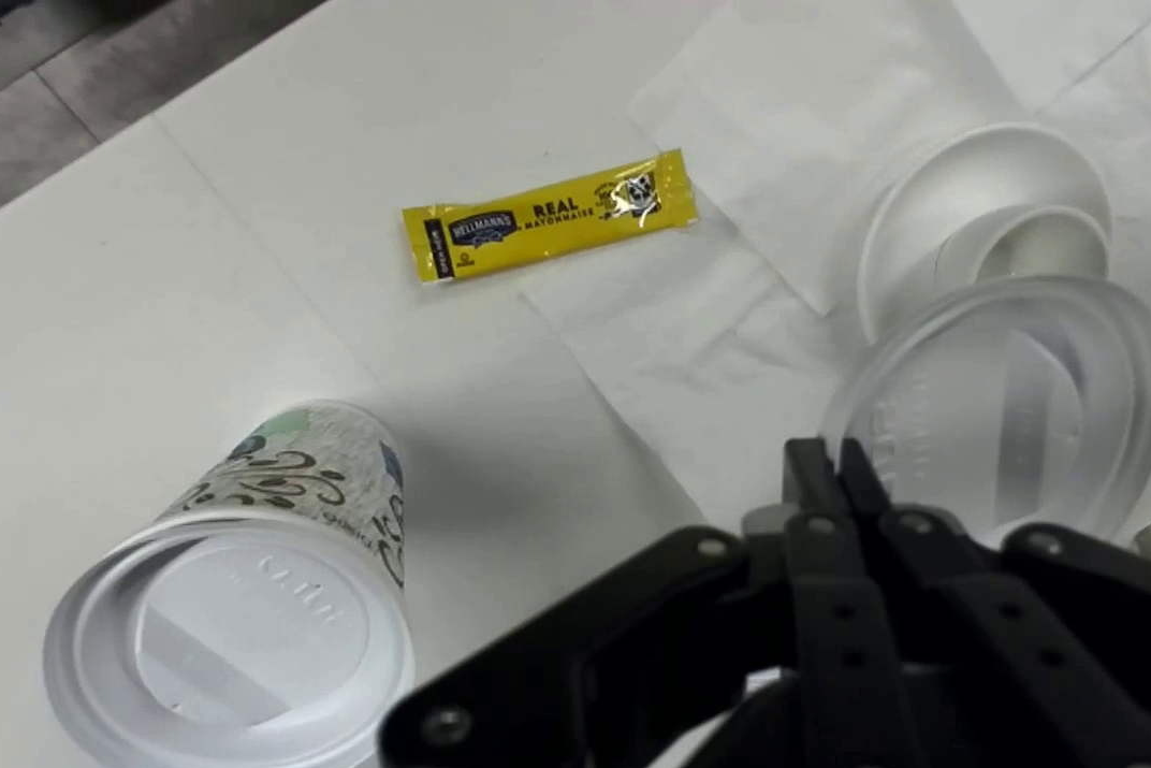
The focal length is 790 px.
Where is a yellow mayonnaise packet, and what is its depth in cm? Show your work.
Pixel: (553, 215)
Endpoints: (411, 250), (692, 187)
Size in pixels = sqrt((692 - 411)^2 + (250 - 187)^2) = 288 px
Real size ≈ 11.1 cm
Distance from the camera = focal length * real size / size in pixels = 790 * 11.1 / 288 = 30.4 cm
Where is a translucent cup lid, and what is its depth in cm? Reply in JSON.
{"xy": [961, 408], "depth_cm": 19.1}
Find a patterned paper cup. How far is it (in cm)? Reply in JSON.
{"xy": [315, 473], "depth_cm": 25.0}
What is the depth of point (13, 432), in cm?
29.6
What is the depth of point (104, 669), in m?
0.212
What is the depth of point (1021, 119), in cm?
33.7
